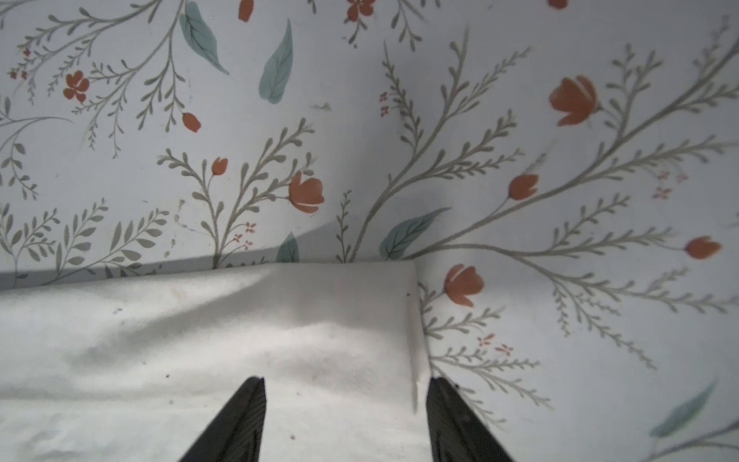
Q1. Quick one: depth of the point at (643, 305)? Tell me briefly.
A1. Somewhere near 4.6 in.

Q2. Tell me how far it is between the point at (532, 418) and the point at (182, 38). Answer in a sentence.
A2. It's about 8.4 in.

Q3. Estimate how far from the lens the point at (630, 150) is. Answer in a sentence.
A3. The depth is 4.4 in.

Q4. what depth is the point at (182, 38) at
Answer in a sentence.
A4. The depth is 4.9 in.

Q5. Camera-to-point at (615, 272) range? Answer in a sentence.
A5. It's roughly 4.6 in from the lens.

Q6. How far back from the lens is the point at (683, 364)? Answer in a sentence.
A6. I'd say 4.6 in.

